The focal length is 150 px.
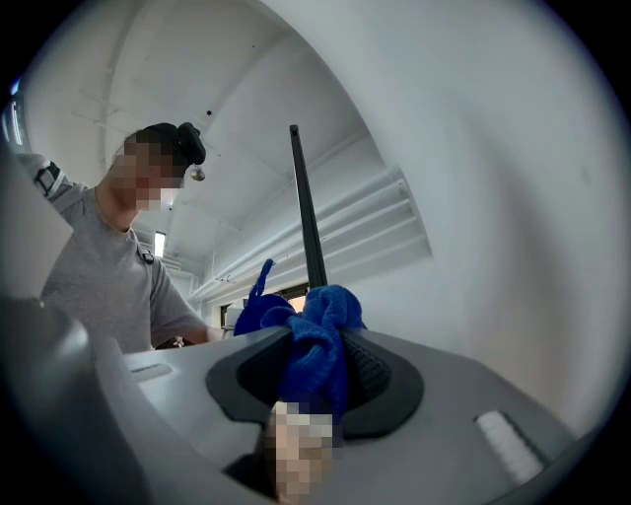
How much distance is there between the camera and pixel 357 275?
133.2cm

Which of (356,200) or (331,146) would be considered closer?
(356,200)

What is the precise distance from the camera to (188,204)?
2.022m

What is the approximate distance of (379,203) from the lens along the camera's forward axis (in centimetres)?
104.5

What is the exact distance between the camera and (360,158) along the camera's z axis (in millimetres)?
1406

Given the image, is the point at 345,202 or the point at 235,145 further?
the point at 235,145

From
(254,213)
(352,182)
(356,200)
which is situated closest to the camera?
(356,200)

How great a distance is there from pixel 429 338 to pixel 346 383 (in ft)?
4.071

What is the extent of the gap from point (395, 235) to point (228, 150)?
2107mm

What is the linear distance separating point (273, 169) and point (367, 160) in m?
1.228

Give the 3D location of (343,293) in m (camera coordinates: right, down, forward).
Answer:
(0.022, 0.032, 0.108)

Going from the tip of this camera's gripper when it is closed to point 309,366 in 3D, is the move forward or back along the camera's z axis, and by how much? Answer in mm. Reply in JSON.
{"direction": "back", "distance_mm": 30}

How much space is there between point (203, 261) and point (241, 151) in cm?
360.7

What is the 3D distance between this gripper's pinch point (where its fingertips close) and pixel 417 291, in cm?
120.0

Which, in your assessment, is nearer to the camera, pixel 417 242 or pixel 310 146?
pixel 417 242

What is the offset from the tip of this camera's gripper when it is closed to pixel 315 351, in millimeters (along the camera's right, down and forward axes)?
(7, 10, -24)

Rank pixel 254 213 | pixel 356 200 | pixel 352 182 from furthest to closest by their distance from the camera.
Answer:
pixel 254 213 → pixel 352 182 → pixel 356 200

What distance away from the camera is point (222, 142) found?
4.494 ft

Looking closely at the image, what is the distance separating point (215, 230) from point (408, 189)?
3.261 metres

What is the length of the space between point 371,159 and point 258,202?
71.87 inches

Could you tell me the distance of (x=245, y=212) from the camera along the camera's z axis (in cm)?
247.8

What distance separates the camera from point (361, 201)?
100.4 centimetres

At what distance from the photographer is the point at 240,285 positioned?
242.2cm

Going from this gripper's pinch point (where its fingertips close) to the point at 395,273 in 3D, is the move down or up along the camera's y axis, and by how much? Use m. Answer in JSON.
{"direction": "down", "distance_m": 0.135}

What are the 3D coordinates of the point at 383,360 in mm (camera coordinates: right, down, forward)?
(31, 50, 55)

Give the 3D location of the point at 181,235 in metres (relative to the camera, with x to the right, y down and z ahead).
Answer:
(-2.914, -0.339, 2.616)

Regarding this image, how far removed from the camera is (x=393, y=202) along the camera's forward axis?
3.421 feet
